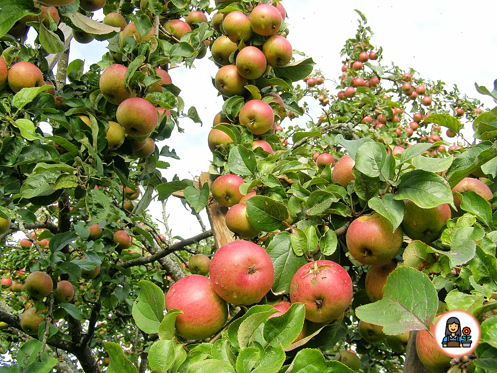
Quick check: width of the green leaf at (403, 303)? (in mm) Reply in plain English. Approximately 63 mm.
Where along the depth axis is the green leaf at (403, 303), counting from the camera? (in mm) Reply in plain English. The camera is 493 mm from the green leaf at (403, 303).
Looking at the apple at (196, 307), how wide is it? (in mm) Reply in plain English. I'd put it at 77 mm.
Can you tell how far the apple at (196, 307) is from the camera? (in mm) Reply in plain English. Close to 569 mm.
